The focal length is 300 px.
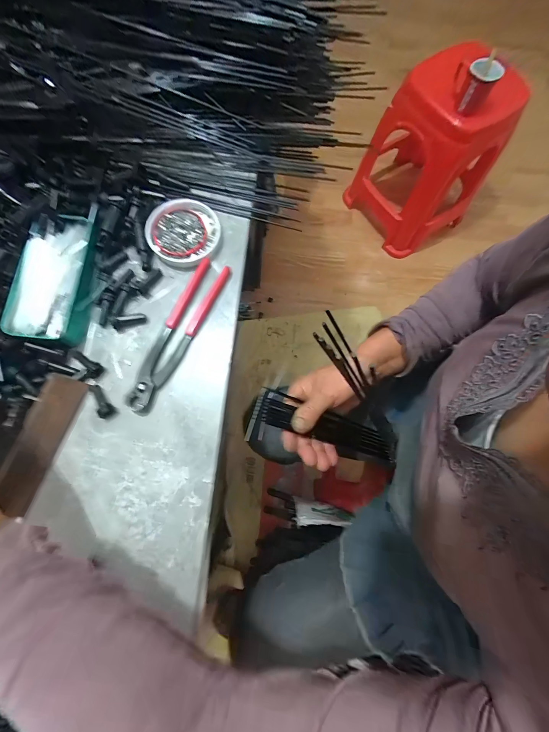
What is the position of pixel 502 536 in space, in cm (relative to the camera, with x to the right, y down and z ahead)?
(14.1, 10.5, 18.8)

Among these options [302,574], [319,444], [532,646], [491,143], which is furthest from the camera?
[491,143]

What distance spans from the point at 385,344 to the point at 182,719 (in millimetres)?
352

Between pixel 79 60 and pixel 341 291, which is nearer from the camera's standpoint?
pixel 79 60

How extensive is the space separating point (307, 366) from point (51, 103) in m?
0.94

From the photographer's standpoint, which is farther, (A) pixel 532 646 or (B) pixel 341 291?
(B) pixel 341 291

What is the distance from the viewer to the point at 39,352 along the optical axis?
0.34 m

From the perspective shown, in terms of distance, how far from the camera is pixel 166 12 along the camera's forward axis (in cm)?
34.7

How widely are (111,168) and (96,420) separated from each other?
35.0 cm

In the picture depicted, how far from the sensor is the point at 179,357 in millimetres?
354

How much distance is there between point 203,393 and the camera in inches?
13.72

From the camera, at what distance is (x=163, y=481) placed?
32.2 centimetres

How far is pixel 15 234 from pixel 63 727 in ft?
1.43

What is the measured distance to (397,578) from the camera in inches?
17.24

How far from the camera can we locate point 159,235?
38.6 cm

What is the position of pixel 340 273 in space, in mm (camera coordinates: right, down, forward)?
(285, -403, 1323)

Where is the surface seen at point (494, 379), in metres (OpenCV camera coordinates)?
(0.174, 0.011, 0.240)

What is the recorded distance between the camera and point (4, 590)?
173mm

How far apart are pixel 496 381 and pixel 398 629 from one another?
0.37 m

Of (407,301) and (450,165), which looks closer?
(450,165)

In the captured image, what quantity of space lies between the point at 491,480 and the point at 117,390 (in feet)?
1.18

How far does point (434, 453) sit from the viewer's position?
298mm

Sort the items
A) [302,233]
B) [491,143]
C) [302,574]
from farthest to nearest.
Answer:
[302,233]
[491,143]
[302,574]
